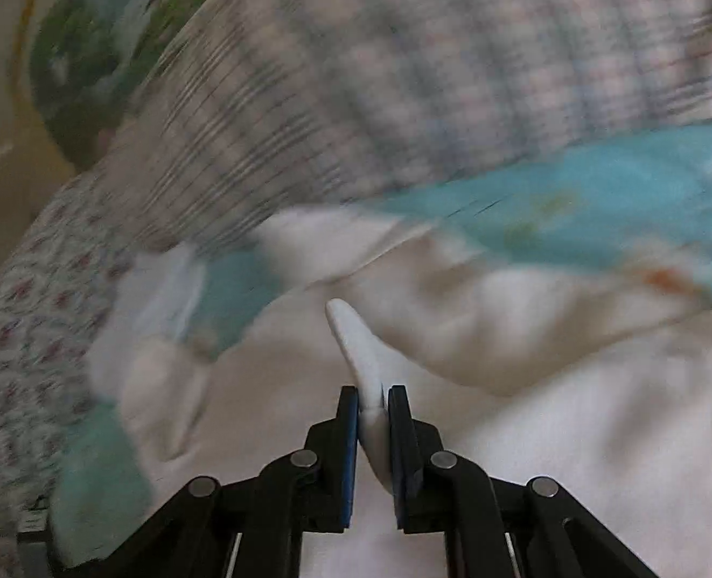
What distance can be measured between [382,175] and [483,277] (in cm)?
21.9

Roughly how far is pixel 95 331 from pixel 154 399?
13.70 inches

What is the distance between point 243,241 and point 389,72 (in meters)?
0.381

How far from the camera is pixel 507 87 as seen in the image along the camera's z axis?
0.262m

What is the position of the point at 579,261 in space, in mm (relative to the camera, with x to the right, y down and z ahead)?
(162, -23, 199)

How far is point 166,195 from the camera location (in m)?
0.523

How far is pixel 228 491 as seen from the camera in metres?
0.073

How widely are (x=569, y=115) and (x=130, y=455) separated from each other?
74.1 cm

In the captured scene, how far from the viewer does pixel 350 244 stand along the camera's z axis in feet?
1.146

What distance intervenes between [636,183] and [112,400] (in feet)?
2.909

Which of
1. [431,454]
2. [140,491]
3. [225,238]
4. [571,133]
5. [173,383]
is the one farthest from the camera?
[225,238]

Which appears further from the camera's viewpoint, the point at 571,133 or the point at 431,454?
the point at 571,133

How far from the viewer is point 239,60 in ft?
1.043

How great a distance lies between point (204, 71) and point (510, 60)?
14.75 inches

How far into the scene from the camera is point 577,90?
231 mm

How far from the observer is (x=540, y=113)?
26.5 centimetres

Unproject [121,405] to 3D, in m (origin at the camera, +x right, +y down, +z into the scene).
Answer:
(-0.443, 0.209, 0.476)

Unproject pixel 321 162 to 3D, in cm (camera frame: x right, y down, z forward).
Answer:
(-4.5, -16.2, 39.7)

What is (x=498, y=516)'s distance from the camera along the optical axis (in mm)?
56

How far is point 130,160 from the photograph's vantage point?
0.520 meters

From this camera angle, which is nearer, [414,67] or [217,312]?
[414,67]

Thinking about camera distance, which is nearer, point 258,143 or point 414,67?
point 414,67

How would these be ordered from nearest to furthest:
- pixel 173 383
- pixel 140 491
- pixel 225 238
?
pixel 140 491
pixel 173 383
pixel 225 238
